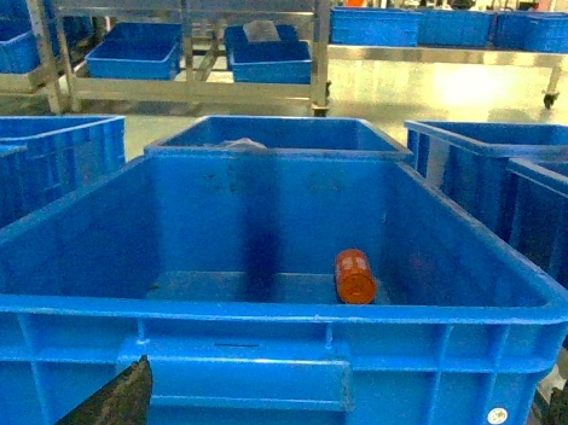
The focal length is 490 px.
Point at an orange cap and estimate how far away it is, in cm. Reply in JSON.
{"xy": [357, 285], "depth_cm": 55.2}
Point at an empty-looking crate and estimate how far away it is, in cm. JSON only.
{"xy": [377, 414], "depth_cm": 24.0}
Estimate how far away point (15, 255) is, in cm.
29.7
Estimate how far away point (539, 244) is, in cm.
56.0
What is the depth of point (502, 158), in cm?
63.8
